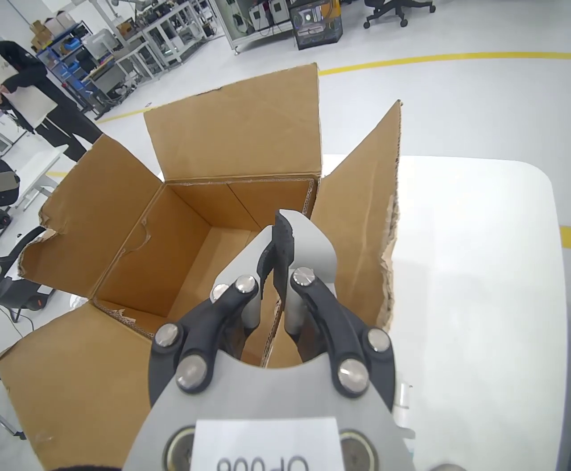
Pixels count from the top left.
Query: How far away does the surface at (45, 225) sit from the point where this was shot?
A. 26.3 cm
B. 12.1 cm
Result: A
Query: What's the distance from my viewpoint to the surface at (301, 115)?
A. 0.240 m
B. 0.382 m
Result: A
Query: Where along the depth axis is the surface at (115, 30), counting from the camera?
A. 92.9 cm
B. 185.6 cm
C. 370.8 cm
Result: C
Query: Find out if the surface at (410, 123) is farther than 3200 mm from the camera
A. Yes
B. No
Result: B
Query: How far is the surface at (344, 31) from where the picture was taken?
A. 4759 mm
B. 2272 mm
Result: B
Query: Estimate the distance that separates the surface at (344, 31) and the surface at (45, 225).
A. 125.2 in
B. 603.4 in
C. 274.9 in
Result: A
